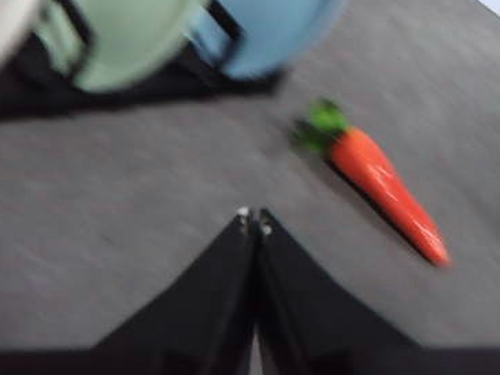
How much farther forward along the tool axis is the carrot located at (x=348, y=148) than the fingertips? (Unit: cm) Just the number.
39.3
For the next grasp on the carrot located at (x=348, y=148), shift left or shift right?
right
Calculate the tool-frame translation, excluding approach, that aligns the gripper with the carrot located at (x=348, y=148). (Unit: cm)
right by 8.5 and down by 16.0
